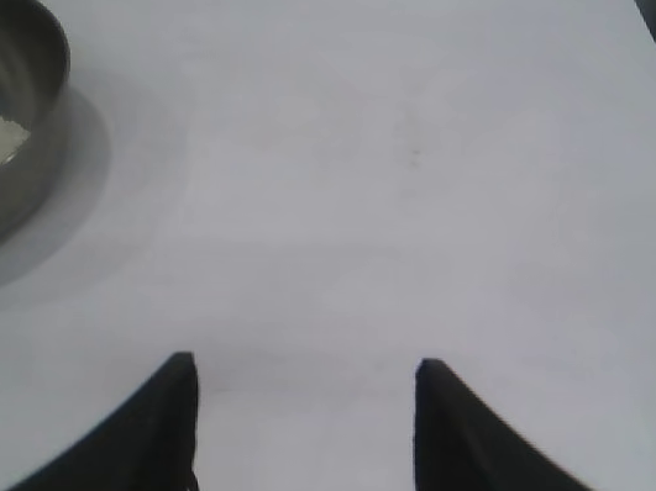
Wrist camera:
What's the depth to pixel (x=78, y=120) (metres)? Approx. 0.444 metres
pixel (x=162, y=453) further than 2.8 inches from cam Yes
